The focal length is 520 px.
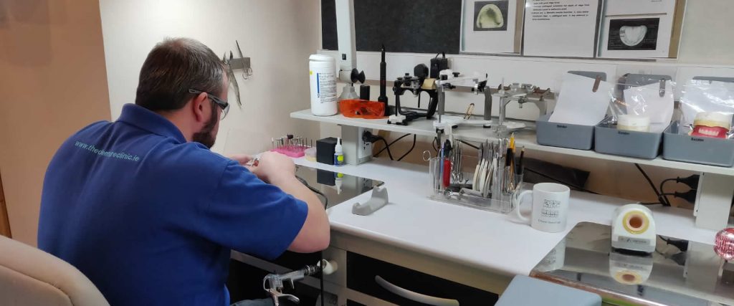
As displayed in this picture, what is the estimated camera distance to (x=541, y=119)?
1.56 meters

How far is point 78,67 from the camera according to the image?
1780 mm

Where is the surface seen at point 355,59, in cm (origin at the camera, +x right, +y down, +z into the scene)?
(-4, -37, 204)

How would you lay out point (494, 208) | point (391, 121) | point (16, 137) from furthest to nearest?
point (16, 137) → point (391, 121) → point (494, 208)

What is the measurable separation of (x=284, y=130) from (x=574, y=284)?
4.94 ft

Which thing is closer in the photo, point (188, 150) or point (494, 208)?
point (188, 150)

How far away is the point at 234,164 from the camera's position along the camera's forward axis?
1.11 m

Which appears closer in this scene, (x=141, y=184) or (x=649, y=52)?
(x=141, y=184)

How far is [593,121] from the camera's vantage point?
1507 mm

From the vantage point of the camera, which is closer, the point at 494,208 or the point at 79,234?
the point at 79,234

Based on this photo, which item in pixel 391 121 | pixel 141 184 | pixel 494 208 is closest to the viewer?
pixel 141 184

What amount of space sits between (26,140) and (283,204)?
1.59 meters

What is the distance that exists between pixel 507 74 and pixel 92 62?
141 cm

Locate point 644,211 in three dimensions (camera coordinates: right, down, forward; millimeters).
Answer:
(681, 144, 1278)

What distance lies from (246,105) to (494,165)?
1064 millimetres

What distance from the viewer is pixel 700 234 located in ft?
4.58

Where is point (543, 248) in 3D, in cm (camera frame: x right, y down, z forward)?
(43, 23, 128)

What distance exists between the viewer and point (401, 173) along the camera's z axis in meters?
1.95

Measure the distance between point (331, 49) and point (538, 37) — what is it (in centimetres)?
90

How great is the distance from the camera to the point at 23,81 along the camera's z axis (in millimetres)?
2031

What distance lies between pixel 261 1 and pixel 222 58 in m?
0.30

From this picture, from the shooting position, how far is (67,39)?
1.79m

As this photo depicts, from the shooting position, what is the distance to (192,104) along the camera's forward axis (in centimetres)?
121
